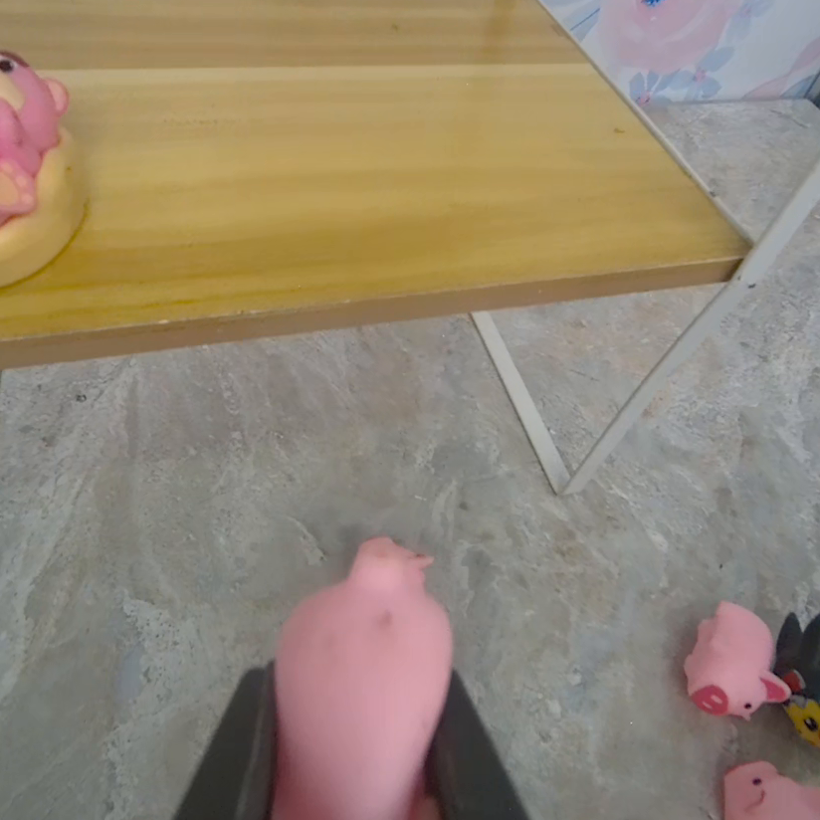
1. Does a 2 cm opening suffice to grasp the small pink pig seen at [730, 660] across its width?
No
